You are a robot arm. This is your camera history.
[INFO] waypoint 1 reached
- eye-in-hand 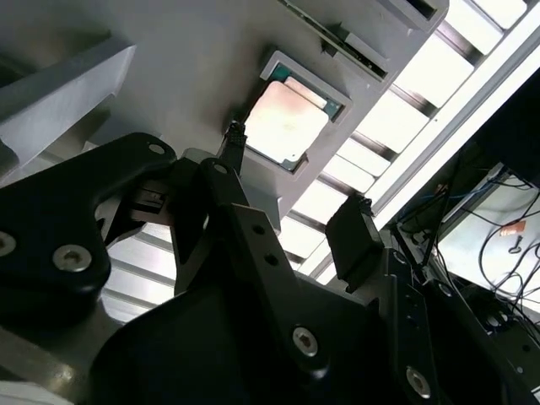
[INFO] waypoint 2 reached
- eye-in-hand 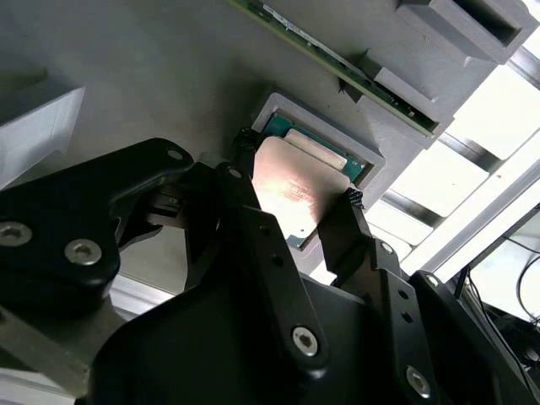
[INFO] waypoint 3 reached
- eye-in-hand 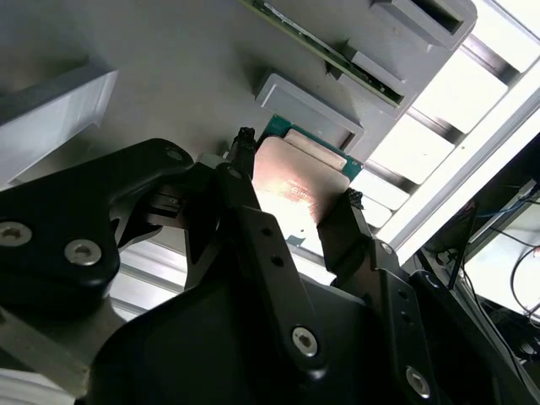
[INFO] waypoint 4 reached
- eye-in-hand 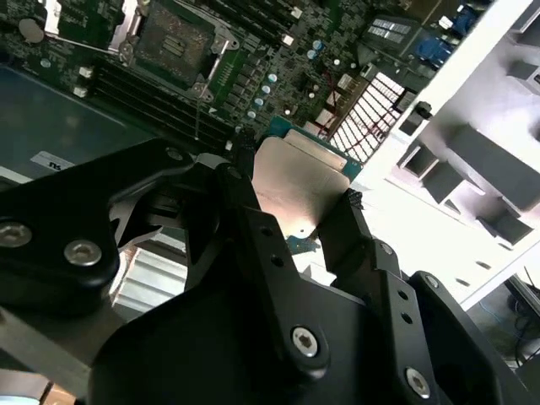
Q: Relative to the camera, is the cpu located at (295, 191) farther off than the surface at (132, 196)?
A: Yes
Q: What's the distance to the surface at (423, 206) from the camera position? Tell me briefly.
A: 423 millimeters from the camera.
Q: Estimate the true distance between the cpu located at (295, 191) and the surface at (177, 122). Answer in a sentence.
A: It comes to 233 millimeters.
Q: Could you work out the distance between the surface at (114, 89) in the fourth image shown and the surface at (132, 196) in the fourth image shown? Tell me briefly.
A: Around 281 millimeters.
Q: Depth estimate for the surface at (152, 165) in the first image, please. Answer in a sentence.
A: Its depth is about 96 millimeters.
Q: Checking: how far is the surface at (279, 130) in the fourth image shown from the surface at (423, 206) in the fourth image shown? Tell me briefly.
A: Roughly 351 millimeters in a straight line.
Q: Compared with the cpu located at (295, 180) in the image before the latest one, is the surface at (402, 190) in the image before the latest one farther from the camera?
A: Yes
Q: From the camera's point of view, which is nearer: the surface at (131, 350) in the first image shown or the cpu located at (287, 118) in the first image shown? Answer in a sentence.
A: The surface at (131, 350) in the first image shown is closer to the camera.
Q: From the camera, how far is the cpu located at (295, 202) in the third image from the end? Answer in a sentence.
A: Its depth is about 147 millimeters.
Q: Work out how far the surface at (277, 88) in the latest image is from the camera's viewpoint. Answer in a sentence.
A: The surface at (277, 88) in the latest image sits about 323 millimeters away.
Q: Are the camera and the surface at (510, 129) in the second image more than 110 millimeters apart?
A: Yes
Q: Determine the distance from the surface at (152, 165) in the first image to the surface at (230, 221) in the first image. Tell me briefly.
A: Approximately 30 millimeters.
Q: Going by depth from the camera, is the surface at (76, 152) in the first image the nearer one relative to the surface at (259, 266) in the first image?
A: No
